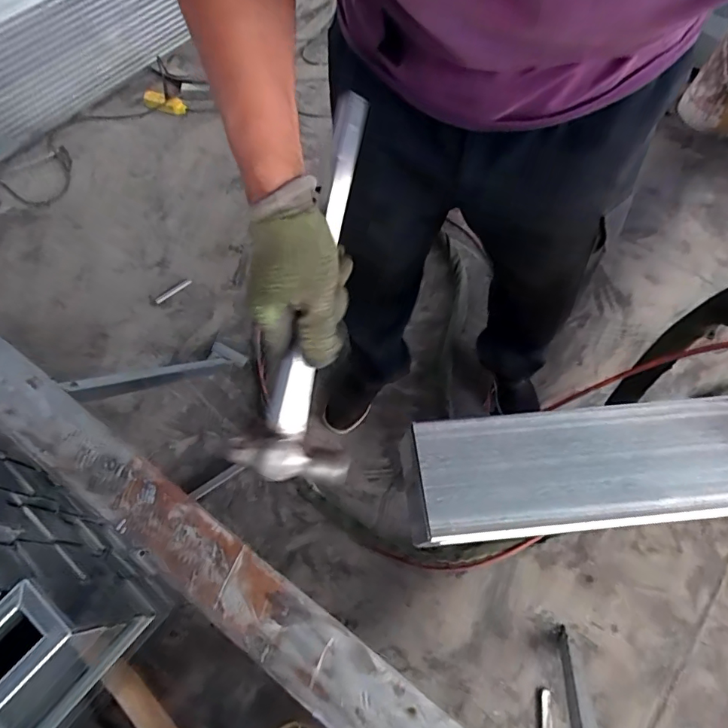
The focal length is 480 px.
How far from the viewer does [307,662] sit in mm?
503

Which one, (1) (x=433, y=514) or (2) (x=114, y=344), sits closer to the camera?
(1) (x=433, y=514)

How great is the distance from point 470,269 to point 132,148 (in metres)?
1.19

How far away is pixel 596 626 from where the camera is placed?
1.13 metres

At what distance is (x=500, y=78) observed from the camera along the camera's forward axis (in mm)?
447

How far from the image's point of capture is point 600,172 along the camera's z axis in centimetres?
59.6

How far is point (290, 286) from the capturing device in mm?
360

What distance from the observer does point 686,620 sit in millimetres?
1164

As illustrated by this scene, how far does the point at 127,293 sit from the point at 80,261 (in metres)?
0.20

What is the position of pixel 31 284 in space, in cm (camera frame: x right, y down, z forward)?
(-98.2, -23.6, 134.0)

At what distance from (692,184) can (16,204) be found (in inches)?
88.69

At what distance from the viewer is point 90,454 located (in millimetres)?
560

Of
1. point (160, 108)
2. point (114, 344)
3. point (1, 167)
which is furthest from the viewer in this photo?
point (160, 108)

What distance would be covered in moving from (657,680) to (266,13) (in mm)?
1431

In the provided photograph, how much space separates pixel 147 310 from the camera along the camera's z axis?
134.0 cm

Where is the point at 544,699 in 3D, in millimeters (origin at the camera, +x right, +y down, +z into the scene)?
(378, 707, 1072)

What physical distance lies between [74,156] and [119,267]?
465 mm

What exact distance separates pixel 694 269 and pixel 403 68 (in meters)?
1.43

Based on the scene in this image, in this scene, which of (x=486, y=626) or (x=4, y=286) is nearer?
(x=486, y=626)

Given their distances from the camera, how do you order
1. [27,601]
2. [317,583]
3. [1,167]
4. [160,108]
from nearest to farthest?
[27,601], [317,583], [1,167], [160,108]

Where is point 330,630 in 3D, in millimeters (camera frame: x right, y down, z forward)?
(-37, 283, 522)

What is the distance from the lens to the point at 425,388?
1.36 m

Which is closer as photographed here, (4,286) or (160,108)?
(4,286)
